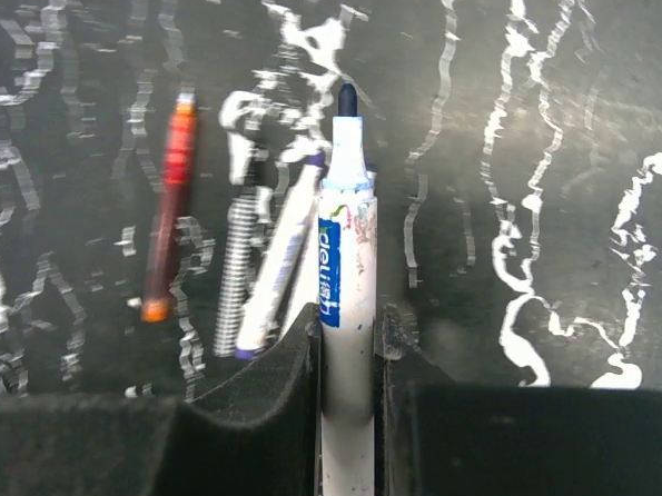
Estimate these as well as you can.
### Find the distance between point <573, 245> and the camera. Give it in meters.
Around 0.207 meters

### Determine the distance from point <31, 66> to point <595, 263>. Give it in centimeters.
Around 31.0 centimeters

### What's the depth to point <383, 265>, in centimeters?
Around 23.5 centimeters

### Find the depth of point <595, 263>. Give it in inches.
Around 8.1 inches

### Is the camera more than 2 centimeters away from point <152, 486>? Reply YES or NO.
YES

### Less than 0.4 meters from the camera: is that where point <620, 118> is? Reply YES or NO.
YES

